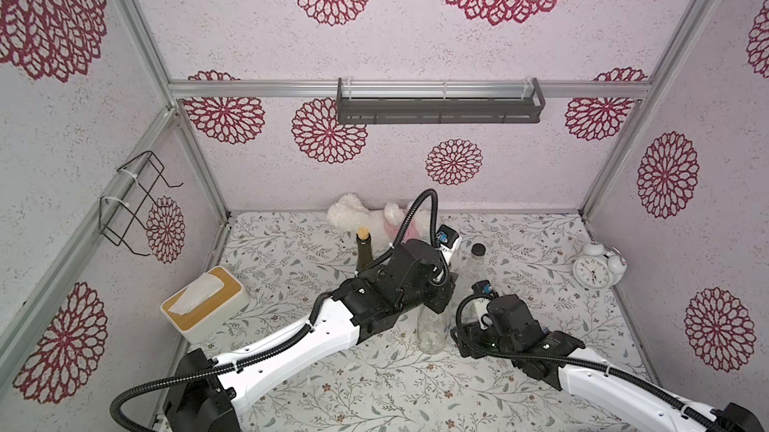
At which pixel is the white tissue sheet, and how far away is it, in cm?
(204, 286), 99.0 cm
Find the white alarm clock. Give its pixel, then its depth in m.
(597, 268), 0.999 m
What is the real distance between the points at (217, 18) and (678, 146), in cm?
108.1
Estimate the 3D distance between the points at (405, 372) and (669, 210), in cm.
74.6
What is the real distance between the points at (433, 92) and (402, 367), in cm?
67.2
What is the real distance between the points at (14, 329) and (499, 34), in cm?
104.8
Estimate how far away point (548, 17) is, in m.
0.841
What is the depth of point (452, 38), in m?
0.872
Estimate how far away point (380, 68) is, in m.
0.925
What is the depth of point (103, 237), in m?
0.705
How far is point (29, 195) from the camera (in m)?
0.598
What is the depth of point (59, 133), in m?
0.652
